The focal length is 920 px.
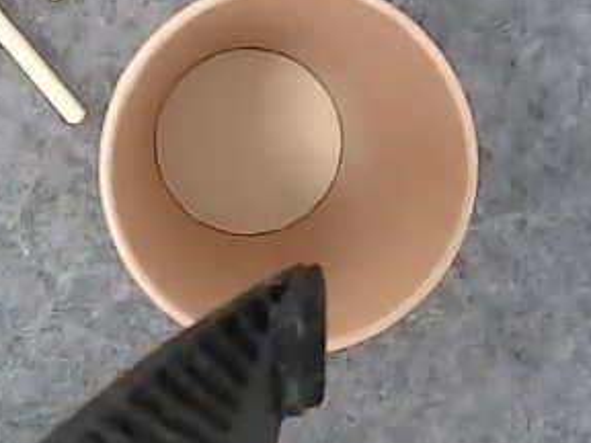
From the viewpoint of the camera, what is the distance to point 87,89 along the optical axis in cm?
27.1

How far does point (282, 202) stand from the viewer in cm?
26.9

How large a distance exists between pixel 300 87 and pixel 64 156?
70 millimetres

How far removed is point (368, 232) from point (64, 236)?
9.5 centimetres

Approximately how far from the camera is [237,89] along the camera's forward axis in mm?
262

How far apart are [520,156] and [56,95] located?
0.143 metres

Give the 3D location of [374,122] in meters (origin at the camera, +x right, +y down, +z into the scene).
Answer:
(0.021, -0.026, 0.242)

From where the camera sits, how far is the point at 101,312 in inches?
11.06

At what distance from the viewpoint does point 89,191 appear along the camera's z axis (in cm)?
27.5

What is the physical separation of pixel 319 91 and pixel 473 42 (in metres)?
0.058

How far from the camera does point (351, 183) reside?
0.257 meters

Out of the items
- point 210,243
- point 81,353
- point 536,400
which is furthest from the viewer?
point 536,400

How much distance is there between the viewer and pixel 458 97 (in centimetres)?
18.6

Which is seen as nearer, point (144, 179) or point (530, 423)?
point (144, 179)

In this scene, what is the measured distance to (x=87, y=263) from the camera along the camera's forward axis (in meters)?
0.278

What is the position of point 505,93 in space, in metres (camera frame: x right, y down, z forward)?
(0.068, -0.041, 0.292)

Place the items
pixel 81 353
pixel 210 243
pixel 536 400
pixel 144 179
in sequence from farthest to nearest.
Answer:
pixel 536 400, pixel 81 353, pixel 210 243, pixel 144 179

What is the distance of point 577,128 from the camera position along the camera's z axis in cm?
29.8

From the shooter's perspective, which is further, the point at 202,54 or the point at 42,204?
the point at 42,204

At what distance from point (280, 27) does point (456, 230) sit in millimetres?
73

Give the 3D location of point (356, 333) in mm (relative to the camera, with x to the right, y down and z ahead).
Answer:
(12, 23, 189)

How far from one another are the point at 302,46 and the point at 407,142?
1.70 inches
